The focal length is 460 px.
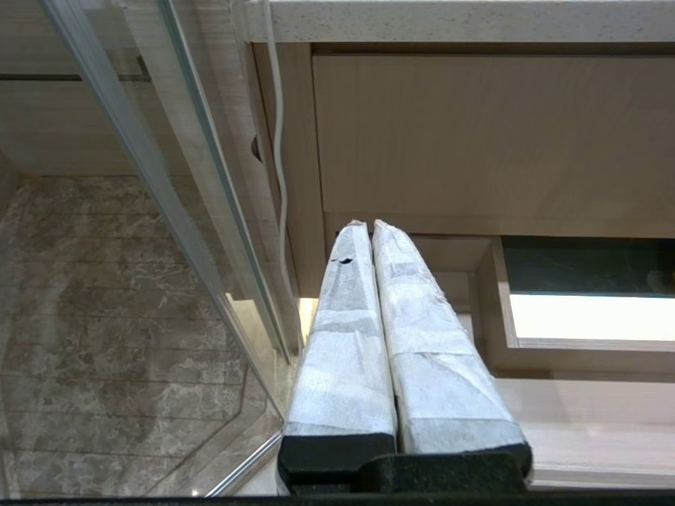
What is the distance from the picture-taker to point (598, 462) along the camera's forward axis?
0.71 metres

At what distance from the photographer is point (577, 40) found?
407 millimetres

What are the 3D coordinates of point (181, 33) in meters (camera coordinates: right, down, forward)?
(-0.119, -0.168, 0.348)

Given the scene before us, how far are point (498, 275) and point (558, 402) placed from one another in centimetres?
23.6

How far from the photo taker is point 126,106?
0.852 ft

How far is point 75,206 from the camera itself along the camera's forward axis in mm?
1233

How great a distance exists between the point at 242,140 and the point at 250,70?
7.9cm

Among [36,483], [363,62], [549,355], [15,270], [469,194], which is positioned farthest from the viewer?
[15,270]

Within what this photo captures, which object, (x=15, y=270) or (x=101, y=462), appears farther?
(x=15, y=270)

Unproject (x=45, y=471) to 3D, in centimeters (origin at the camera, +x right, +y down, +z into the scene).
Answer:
(-58.0, 43.3, 88.6)

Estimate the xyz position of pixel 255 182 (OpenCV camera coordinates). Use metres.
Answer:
(-0.099, -0.084, 0.546)

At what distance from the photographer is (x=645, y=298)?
34.31 inches

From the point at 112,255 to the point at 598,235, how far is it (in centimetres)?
107.1

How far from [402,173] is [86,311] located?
861 mm

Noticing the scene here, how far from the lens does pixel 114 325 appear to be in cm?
105.0

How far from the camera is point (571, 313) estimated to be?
0.85 meters

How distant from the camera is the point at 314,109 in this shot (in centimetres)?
50.7

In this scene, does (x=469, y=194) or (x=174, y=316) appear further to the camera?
(x=174, y=316)

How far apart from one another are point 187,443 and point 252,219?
0.57 meters

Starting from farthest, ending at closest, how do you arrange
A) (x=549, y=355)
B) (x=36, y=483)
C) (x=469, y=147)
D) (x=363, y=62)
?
(x=36, y=483) → (x=549, y=355) → (x=469, y=147) → (x=363, y=62)

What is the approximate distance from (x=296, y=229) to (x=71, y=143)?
2.732 ft

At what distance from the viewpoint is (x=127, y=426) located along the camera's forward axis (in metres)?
0.93

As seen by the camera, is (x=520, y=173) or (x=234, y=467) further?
(x=234, y=467)
